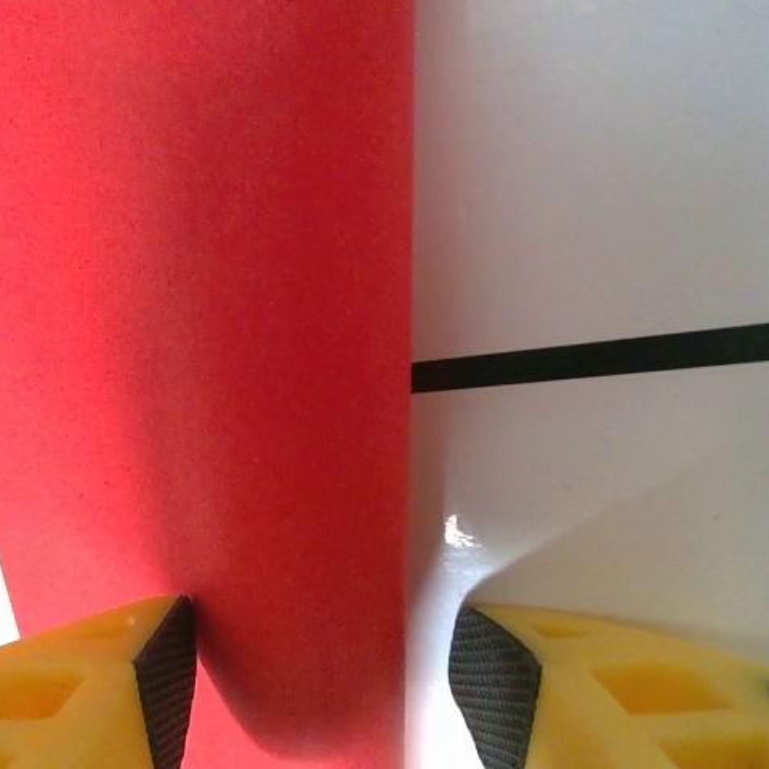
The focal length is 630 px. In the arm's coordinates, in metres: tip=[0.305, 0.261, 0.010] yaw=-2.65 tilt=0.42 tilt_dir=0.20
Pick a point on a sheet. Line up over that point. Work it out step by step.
Sheet: at (162, 321)
Where the gripper would land: (335, 624)
Error right in the picture ≈ -0.024 m
Error up in the picture ≈ 0.044 m
Picture right, in the arm's axes = (cos(yaw), sin(yaw)) = (cos(-2.65), sin(-2.65)) = (-0.882, -0.472)
Picture up, in the arm's axes = (-sin(yaw), cos(yaw)) = (0.472, -0.882)
Move = error right × picture right + error up × picture up = -0.024 × (-0.882, -0.472) + 0.044 × (0.472, -0.882) = (0.042, -0.027) m
Target = tip + move = (0.305, 0.261) + (0.042, -0.027) = (0.347, 0.234) m
Distance to move = √(0.042² + (-0.027)²) = 0.050 m
Lined up to begin with (within 0.02 m)? 0.050 ≥ 0.02, so no
